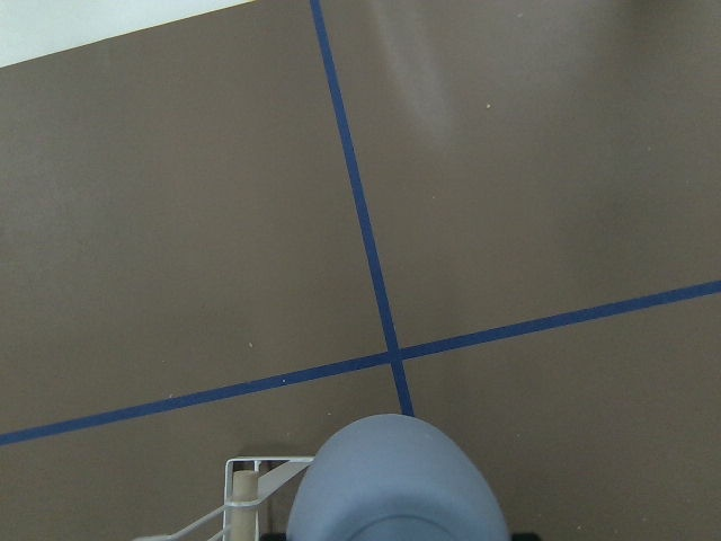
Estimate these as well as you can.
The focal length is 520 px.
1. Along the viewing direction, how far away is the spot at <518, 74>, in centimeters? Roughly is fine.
51 cm.
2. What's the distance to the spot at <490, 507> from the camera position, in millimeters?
166 mm.
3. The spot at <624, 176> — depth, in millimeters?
477 mm.
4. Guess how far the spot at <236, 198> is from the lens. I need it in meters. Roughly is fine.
0.51 m.
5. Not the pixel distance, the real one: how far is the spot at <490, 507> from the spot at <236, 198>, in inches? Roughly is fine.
16 in.
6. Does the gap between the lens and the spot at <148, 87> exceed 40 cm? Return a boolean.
True
